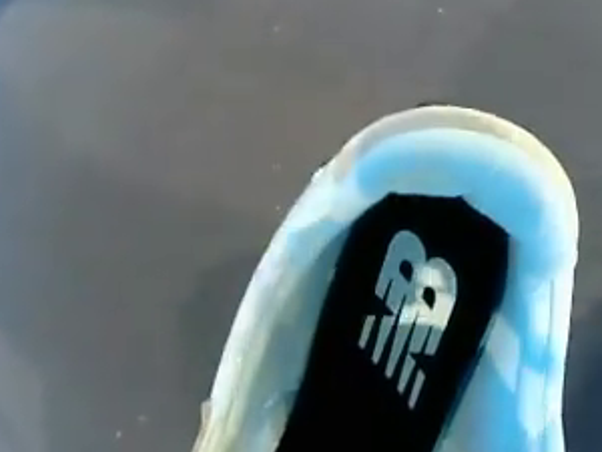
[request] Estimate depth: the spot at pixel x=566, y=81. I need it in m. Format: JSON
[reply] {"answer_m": 0.181}
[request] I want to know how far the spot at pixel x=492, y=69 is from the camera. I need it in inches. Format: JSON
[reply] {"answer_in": 7.4}
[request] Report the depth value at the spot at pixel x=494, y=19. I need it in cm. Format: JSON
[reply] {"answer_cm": 19.1}
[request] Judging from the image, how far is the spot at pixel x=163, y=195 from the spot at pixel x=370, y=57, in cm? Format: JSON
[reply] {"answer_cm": 11.9}
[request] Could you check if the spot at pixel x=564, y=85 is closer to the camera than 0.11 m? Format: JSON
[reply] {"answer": false}
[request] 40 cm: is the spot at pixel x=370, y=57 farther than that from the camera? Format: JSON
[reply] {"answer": false}
